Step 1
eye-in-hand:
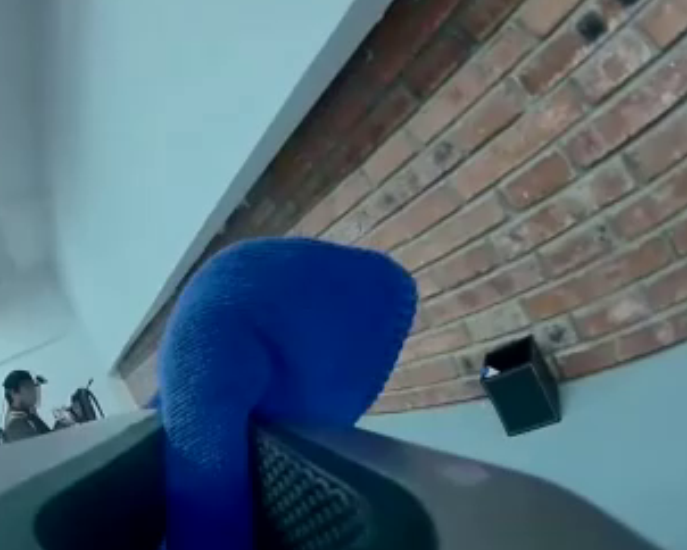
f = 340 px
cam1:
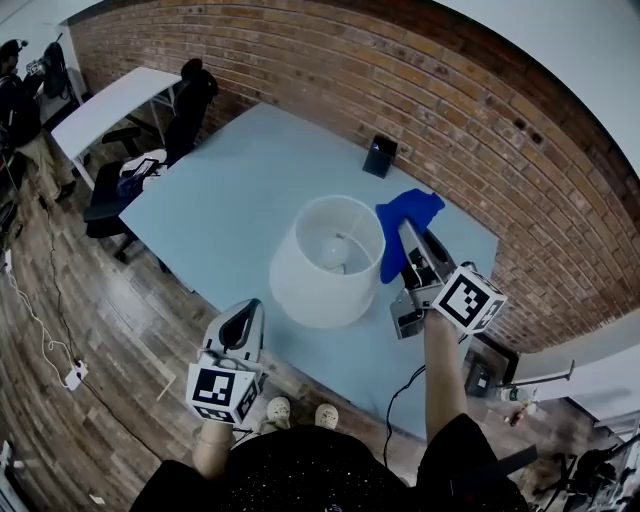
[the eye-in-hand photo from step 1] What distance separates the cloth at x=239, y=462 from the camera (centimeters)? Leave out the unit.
9.4
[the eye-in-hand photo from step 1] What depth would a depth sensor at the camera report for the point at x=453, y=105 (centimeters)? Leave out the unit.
55.6
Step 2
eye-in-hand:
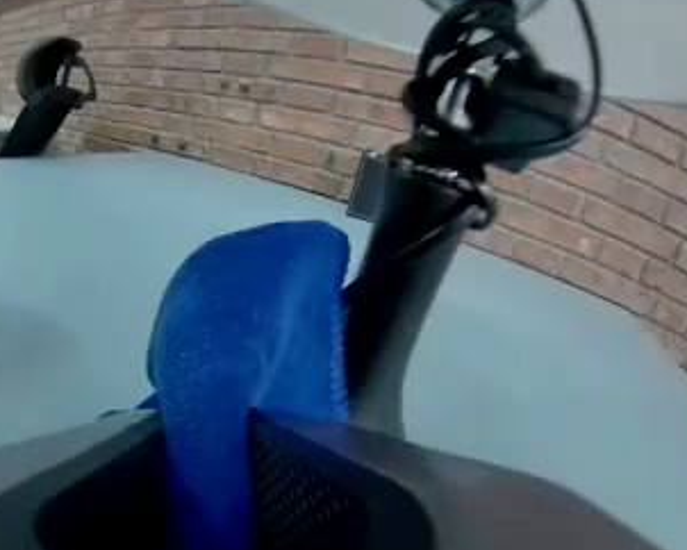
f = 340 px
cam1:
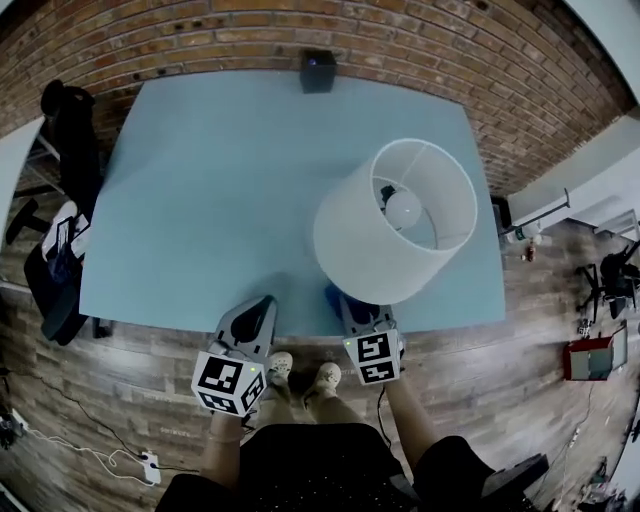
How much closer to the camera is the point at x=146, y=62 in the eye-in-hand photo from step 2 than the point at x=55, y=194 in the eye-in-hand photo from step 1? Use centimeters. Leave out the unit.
111.3
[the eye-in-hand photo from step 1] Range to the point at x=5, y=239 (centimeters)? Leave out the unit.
234.1
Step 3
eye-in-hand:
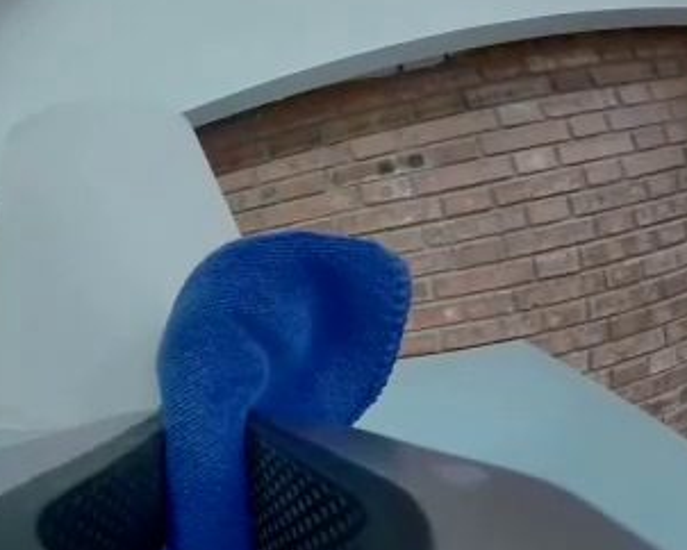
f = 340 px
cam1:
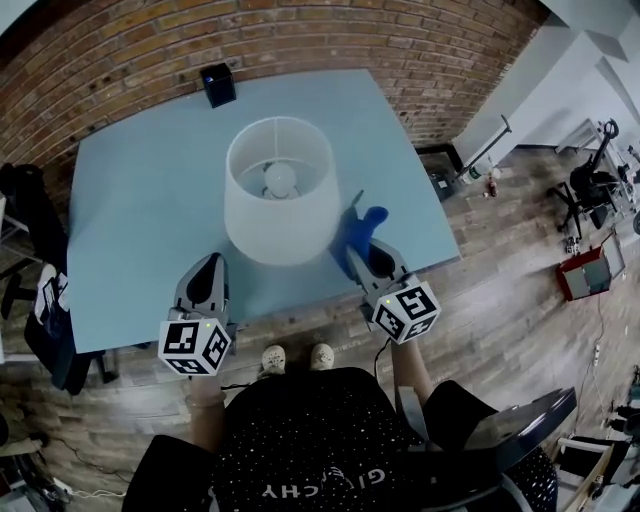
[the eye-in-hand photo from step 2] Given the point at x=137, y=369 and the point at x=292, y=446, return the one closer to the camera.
point at x=292, y=446
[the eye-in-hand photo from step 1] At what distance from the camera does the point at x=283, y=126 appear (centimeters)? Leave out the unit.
63.7
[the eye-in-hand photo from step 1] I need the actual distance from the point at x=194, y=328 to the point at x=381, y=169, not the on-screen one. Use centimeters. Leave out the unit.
63.6
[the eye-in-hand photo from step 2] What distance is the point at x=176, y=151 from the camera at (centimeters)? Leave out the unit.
86.5
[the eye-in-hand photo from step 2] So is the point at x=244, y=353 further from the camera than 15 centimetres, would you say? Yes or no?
No.
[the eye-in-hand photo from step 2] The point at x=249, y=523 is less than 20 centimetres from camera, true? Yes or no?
Yes.
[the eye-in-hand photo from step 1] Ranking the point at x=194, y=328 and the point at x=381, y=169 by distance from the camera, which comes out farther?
point at x=381, y=169
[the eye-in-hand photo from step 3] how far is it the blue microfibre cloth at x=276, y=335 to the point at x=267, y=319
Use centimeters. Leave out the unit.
0.6
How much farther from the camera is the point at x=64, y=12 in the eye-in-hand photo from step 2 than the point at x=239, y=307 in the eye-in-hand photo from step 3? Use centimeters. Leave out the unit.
68.7
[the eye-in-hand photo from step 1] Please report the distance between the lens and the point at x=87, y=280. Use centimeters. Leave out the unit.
211.2
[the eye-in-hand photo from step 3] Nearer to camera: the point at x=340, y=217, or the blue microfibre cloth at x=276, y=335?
blue microfibre cloth at x=276, y=335
